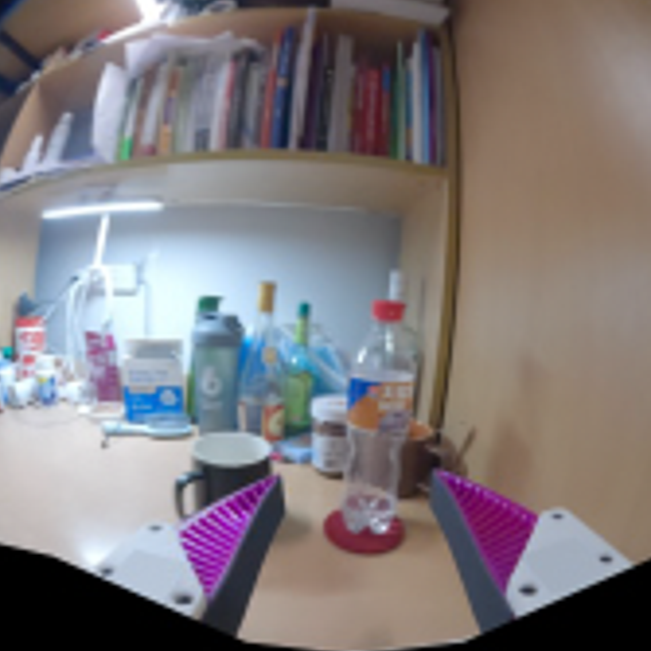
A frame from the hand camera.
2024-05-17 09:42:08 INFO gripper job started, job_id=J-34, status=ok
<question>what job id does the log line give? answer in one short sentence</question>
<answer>the job id in the log is J-34.</answer>
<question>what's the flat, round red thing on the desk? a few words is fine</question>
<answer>a red coaster</answer>
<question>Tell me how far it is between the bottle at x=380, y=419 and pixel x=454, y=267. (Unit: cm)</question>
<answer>27.8</answer>
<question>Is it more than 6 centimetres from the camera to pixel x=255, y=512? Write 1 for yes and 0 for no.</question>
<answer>1</answer>
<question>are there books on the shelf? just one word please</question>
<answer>yes</answer>
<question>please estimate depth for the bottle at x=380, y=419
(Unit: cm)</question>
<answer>30.2</answer>
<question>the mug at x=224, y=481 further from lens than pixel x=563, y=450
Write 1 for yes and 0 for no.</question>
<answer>1</answer>
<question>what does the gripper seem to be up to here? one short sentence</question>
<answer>it seems to be picking up or placing the clear plastic bottle on the red coaster.</answer>
